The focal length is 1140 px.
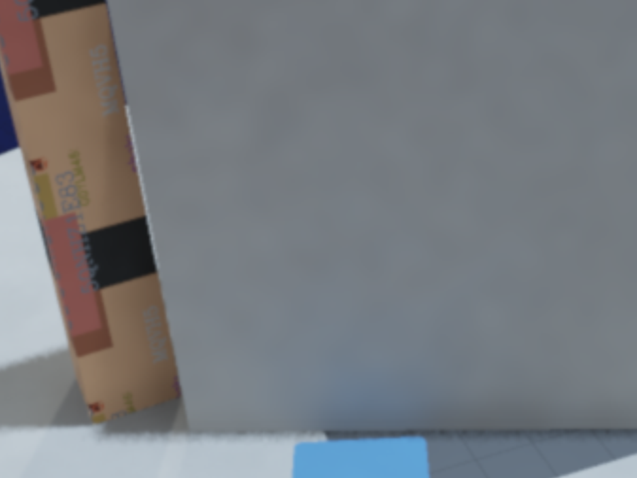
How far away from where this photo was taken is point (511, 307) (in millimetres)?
445

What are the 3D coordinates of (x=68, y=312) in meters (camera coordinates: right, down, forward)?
(-0.103, 0.030, 0.471)

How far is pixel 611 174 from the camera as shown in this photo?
41.1cm

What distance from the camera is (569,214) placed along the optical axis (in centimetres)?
42.1

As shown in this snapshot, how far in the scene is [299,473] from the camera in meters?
0.465

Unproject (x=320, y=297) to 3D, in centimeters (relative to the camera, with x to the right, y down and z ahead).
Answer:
(0.1, 2.3, 45.0)

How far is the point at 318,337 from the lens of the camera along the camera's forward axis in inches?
18.13

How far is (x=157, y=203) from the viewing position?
17.08 inches

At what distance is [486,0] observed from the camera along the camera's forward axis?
1.249ft

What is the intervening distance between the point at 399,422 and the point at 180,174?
0.464 ft

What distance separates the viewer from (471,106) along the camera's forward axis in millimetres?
402

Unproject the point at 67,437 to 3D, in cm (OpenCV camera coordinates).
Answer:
(-10.9, 8.6, 49.8)

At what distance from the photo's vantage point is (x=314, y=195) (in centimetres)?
42.6
